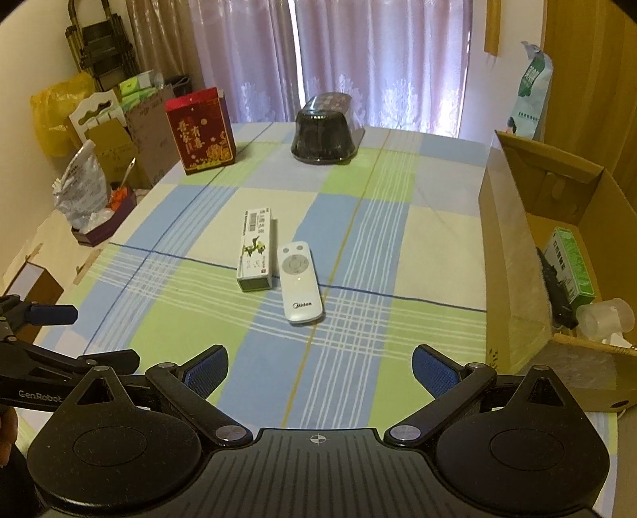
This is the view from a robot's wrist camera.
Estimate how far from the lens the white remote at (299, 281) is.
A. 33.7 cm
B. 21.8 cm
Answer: A
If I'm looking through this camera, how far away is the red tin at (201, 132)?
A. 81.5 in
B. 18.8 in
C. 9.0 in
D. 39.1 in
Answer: B
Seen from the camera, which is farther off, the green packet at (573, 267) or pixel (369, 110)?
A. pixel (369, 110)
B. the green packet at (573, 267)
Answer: A
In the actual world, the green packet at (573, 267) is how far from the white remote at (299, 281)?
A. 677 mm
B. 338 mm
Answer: B
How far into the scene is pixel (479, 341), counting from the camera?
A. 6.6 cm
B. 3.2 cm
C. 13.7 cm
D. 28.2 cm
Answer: D
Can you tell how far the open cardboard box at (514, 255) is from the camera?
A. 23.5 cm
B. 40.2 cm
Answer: A
